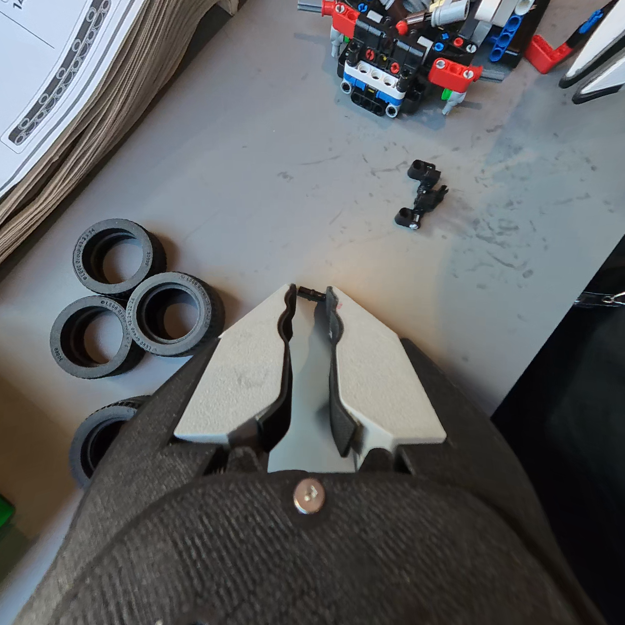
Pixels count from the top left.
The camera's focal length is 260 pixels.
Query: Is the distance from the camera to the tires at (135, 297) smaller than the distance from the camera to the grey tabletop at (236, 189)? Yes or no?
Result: yes
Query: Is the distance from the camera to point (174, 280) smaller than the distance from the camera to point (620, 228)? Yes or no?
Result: yes
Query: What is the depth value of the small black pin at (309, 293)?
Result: 14.9 cm
